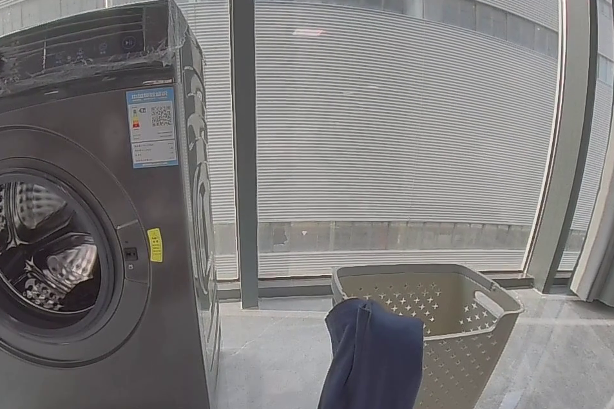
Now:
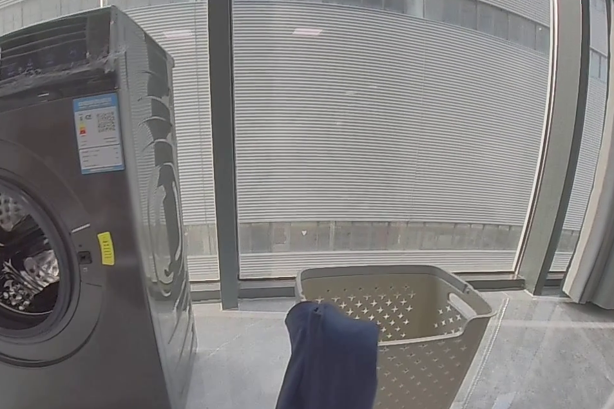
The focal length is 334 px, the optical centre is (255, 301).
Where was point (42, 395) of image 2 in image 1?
[74, 396]
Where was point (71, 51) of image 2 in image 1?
[126, 41]
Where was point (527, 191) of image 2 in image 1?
[531, 191]
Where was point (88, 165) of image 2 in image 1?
[140, 159]
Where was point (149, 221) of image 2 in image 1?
[194, 218]
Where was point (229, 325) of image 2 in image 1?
[251, 324]
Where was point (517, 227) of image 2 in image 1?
[520, 226]
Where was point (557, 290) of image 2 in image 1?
[565, 288]
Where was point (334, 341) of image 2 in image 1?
[382, 336]
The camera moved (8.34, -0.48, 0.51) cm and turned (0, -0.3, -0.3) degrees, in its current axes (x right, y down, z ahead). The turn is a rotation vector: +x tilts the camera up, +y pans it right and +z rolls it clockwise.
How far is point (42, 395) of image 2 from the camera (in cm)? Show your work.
Same point in image 1: (74, 396)
Lens distortion: too large to triangulate
Depth by eye ≈ 65.5 cm
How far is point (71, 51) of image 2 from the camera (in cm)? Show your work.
Same point in image 1: (126, 41)
Lens distortion: too large to triangulate
Depth by eye ≈ 35.1 cm
